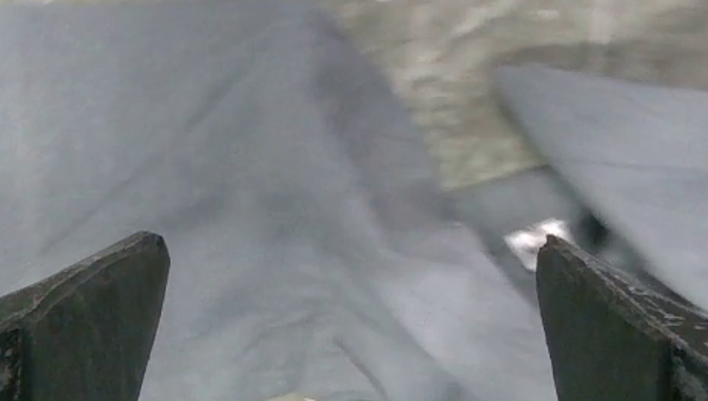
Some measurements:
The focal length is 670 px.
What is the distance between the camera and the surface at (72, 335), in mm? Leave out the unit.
106
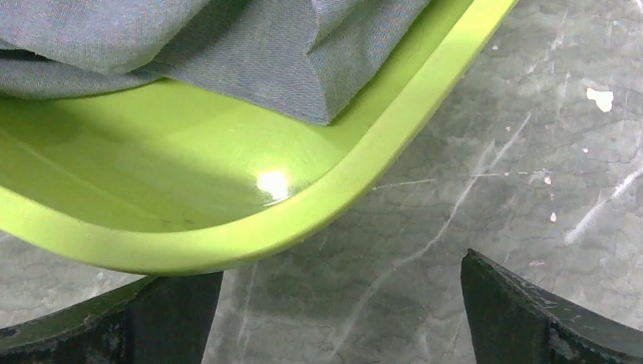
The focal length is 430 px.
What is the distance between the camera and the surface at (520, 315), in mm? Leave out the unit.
90
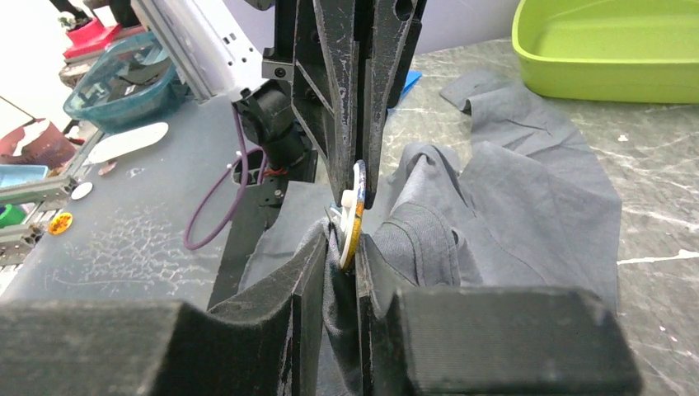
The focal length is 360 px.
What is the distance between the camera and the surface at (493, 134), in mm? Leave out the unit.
524
